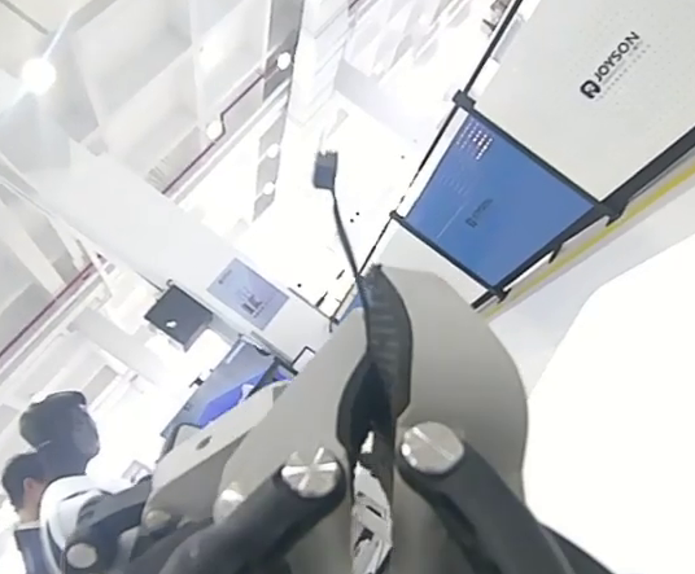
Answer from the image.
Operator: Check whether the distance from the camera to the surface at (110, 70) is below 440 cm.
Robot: No.
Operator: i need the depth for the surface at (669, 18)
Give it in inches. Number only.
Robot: 89.1
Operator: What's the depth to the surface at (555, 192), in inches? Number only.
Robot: 127.2
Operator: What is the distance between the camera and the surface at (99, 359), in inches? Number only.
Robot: 325.8
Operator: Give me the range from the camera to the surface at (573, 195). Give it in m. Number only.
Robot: 3.167
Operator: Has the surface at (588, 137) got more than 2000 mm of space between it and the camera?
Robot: Yes.
